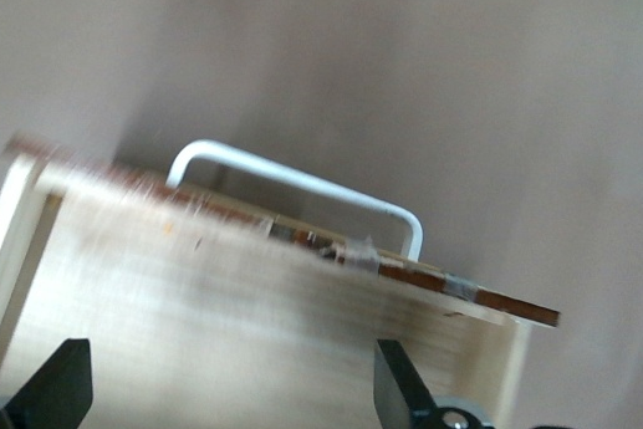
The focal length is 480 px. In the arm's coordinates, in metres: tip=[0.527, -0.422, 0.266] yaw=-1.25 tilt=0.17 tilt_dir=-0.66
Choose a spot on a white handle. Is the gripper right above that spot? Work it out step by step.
White handle: at (217, 152)
Going straight down, the gripper lands at: (214, 266)
Error right in the picture ≈ 0.004 m
Error up in the picture ≈ 0.077 m
Picture right, in the arm's axes = (cos(yaw), sin(yaw)) = (cos(-1.25), sin(-1.25)) = (0.315, -0.949)
Picture up, in the arm's axes = (-sin(yaw), cos(yaw)) = (0.949, 0.315)
Move = error right × picture right + error up × picture up = 0.004 × (0.315, -0.949) + 0.077 × (0.949, 0.315) = (0.074, 0.020) m
New position = tip + move = (0.527, -0.422) + (0.074, 0.020) = (0.601, -0.402) m
Distance to move = √(0.074² + 0.020²) = 0.077 m
Lined up (within 0.02 m)? 0.077 ≥ 0.02, so no
